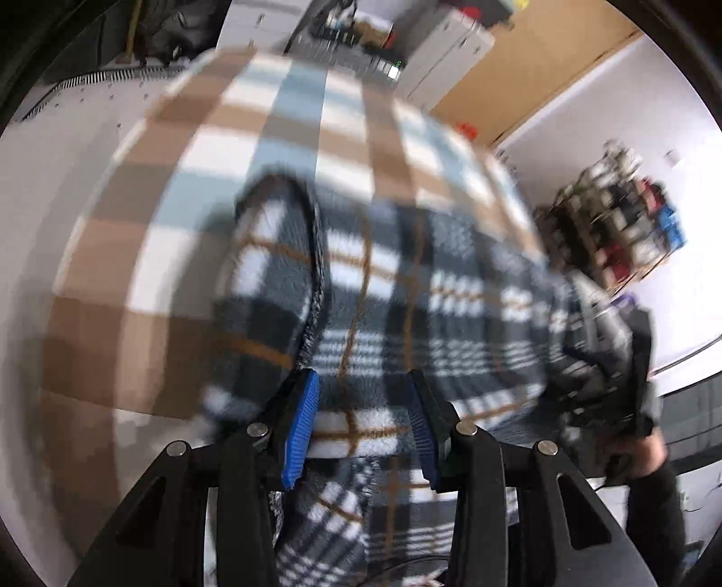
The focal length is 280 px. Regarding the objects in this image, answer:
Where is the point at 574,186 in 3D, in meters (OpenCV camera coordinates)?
(1.223, -0.700, 1.120)

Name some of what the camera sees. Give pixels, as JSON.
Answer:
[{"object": "shoe rack", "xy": [622, 225]}, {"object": "fleece", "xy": [406, 308]}]

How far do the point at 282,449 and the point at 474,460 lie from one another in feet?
0.180

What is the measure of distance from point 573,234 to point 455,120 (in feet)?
3.870

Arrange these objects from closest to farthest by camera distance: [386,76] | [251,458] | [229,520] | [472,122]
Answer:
[229,520], [251,458], [386,76], [472,122]

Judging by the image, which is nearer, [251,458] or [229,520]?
[229,520]

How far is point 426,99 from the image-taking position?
1.106m

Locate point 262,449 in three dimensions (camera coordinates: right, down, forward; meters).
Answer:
(-0.029, 0.042, 0.073)

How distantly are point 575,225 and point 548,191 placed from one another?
1.585 feet

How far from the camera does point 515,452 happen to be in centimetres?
7.0

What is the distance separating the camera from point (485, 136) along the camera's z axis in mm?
1737

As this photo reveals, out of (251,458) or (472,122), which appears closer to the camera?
(251,458)

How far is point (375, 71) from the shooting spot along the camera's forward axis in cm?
80.7

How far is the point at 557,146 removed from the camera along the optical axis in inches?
53.93

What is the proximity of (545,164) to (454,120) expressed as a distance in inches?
29.51

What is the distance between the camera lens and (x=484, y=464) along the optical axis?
61 mm

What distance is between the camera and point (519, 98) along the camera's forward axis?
52.69 inches

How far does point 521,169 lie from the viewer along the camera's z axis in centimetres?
168.1
